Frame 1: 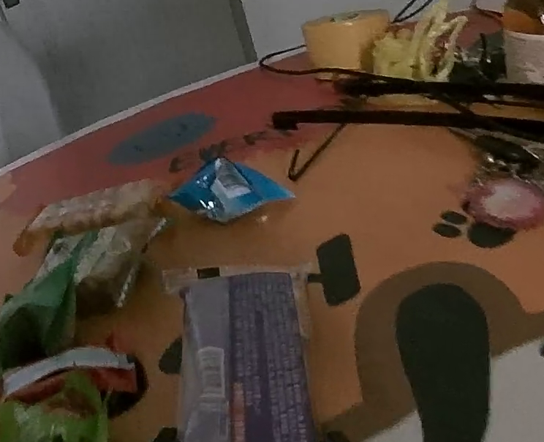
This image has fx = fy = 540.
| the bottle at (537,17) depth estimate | 33.2cm |
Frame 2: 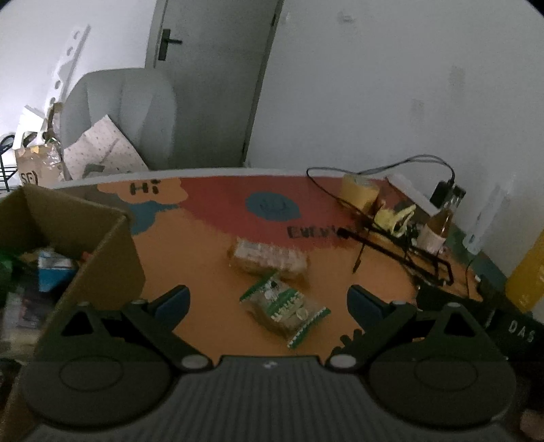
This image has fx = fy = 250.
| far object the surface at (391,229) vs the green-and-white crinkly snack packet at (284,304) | The surface at (391,229) |
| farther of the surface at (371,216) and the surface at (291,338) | The surface at (371,216) |
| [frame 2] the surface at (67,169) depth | 66.5cm |
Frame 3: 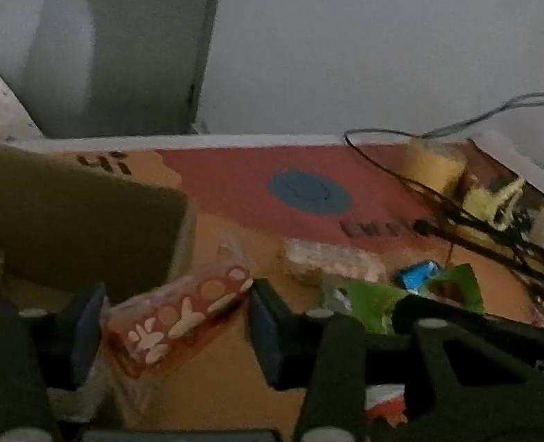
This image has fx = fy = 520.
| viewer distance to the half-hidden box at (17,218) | 30.0cm |
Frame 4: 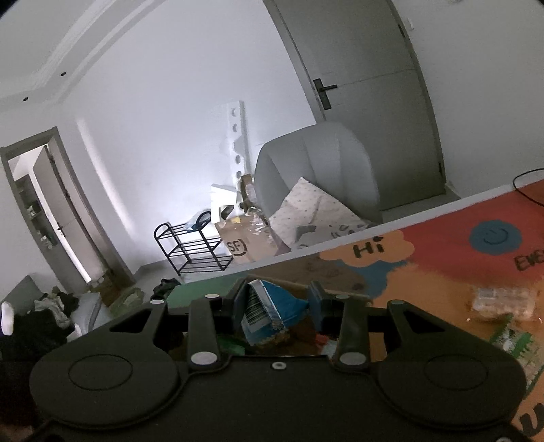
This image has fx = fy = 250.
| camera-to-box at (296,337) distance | 28.1cm |
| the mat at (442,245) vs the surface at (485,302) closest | The surface at (485,302) |
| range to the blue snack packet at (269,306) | 12.3cm |
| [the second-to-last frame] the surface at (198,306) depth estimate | 13.7cm |
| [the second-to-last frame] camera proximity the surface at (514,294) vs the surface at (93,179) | The surface at (93,179) |
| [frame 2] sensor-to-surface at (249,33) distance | 141.5cm |
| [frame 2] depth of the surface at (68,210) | 17.5cm |
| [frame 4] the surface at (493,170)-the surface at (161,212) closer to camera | The surface at (493,170) |
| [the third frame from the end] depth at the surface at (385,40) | 71.8cm |
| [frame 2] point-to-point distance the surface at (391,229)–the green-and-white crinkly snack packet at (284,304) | 28.4cm |
